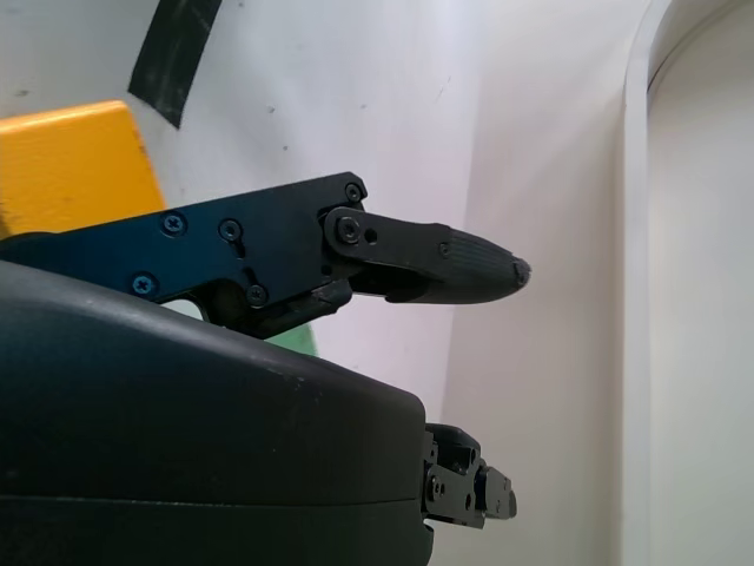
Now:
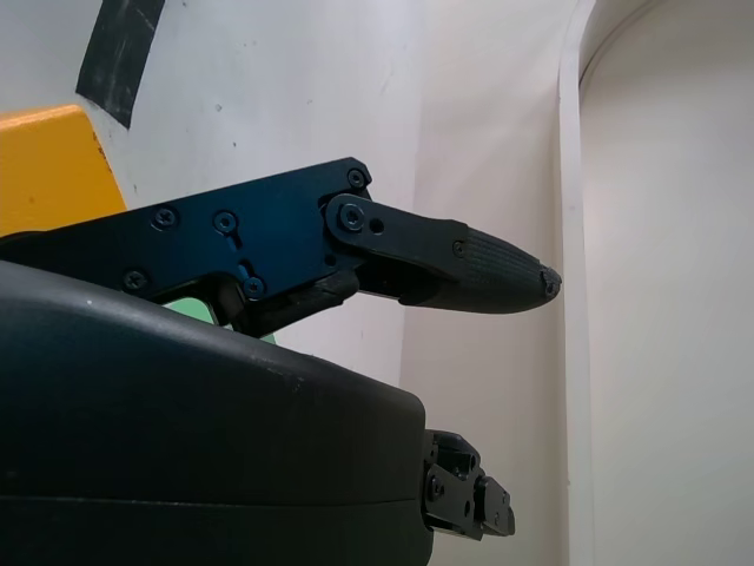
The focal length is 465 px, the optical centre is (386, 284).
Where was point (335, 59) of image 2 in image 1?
[391, 62]
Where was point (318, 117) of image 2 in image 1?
[371, 121]
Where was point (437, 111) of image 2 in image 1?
[494, 117]
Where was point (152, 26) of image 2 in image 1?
[207, 26]
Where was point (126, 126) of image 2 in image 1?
[176, 126]
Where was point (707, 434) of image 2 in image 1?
out of view
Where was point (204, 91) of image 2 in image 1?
[257, 92]
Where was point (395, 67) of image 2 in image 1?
[452, 72]
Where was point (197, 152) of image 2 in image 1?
[247, 154]
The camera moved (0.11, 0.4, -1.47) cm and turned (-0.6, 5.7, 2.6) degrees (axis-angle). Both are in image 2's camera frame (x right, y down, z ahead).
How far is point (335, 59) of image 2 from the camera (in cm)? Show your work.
Match in image 1: (391, 62)
Lens distortion: small
Without the rotation = (391, 62) rotated by (0.6, -5.7, -2.6) degrees = (334, 56)
Disparity in y = 56 - 59 = -3 px, too small to triangulate
Depth by eye ~ 47.2 cm
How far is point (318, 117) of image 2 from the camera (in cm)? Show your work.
Match in image 1: (371, 121)
Lens distortion: small
Without the rotation = (371, 121) rotated by (0.6, -5.7, -2.6) degrees = (317, 116)
Disparity in x = 317 - 318 = -1 px, too small to triangulate
Depth by eye ~ 43.6 cm
